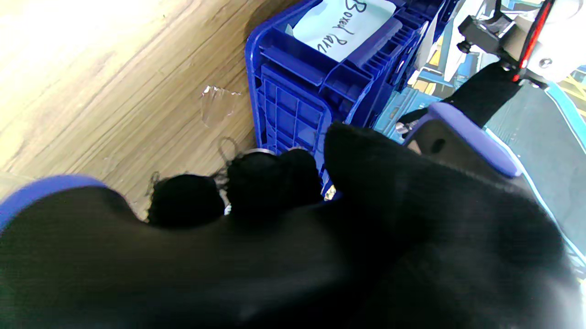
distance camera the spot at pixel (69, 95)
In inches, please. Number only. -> 6.5
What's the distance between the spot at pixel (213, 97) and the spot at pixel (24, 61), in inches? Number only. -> 6.3
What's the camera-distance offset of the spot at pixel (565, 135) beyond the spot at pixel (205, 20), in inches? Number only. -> 11.0
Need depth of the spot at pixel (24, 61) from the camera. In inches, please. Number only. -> 5.4
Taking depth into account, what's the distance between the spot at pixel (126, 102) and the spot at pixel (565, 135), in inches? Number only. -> 29.5
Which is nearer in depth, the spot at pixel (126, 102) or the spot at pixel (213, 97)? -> spot at pixel (126, 102)
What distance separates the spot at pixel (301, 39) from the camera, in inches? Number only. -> 11.1
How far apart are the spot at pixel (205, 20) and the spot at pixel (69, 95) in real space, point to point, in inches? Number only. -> 4.8
